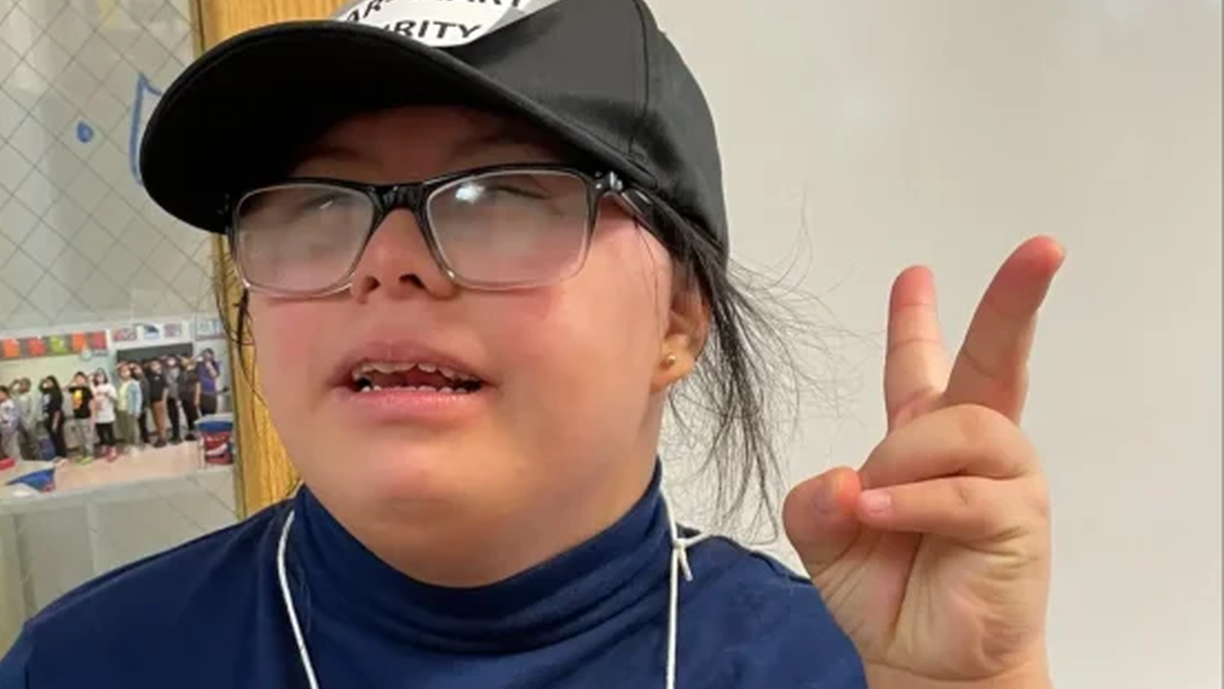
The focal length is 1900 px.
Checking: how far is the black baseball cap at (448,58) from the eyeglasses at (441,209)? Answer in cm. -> 5 centimetres
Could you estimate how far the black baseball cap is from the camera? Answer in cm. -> 58 centimetres
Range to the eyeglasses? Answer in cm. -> 61 centimetres
